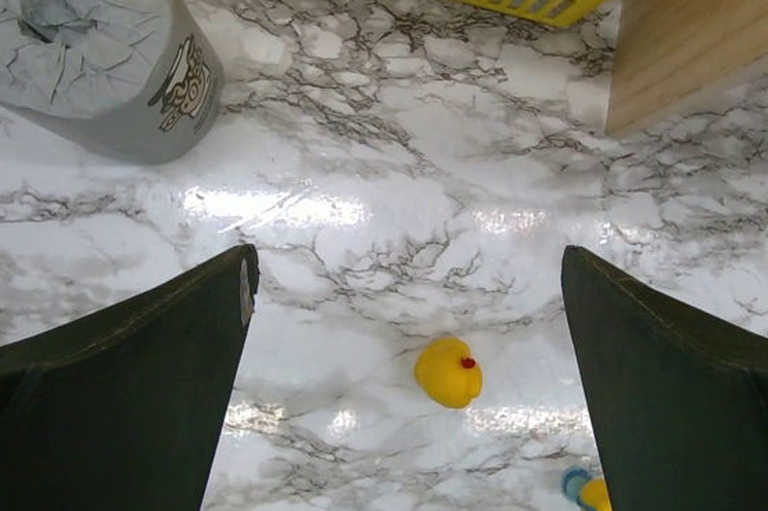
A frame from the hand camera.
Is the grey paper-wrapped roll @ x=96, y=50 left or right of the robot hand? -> left
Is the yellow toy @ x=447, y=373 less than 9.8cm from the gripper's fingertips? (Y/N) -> N
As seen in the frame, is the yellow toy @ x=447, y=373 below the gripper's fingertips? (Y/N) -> Y
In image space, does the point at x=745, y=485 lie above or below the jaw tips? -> below
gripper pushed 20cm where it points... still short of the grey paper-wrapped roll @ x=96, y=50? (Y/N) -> N
